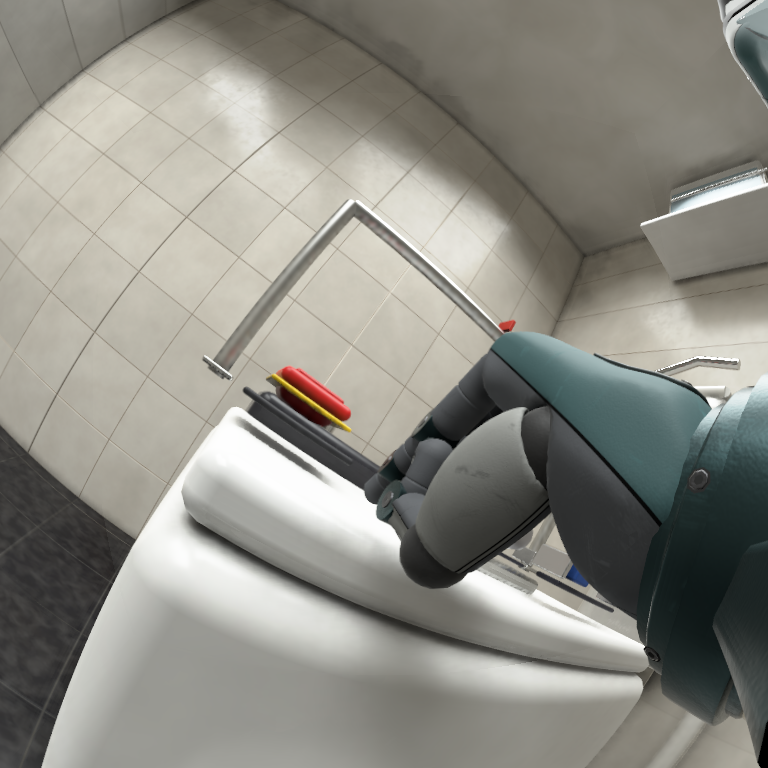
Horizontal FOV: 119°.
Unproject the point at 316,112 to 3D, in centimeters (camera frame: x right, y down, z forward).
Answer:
(-33.6, -135.3, 148.3)

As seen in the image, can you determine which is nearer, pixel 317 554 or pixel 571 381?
pixel 571 381

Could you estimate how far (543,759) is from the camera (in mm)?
208

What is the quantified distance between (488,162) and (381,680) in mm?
2340

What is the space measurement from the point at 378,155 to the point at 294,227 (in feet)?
1.989

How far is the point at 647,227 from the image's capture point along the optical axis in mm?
1215

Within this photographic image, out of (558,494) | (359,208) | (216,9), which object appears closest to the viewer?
(558,494)

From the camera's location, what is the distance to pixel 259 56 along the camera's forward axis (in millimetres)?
1357

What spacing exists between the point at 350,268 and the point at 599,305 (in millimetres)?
1338

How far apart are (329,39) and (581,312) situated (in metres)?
2.201

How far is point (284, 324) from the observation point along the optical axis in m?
1.438

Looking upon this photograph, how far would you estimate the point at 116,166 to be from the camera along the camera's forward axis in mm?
1137

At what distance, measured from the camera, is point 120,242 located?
3.845 ft

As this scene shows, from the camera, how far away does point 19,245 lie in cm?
96.9

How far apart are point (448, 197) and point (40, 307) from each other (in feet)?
6.548

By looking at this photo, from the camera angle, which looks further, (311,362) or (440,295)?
(440,295)

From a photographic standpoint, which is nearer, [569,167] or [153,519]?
[153,519]

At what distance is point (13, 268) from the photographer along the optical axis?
96.4 centimetres

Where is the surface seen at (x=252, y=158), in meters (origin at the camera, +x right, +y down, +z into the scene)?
(-0.588, -1.009, 1.376)

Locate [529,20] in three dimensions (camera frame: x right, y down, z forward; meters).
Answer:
(0.657, -1.642, 1.001)

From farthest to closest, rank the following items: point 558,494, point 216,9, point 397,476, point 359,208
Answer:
point 216,9 > point 359,208 > point 397,476 > point 558,494

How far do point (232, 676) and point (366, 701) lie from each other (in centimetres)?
7.2

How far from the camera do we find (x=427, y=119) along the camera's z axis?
171.9 cm
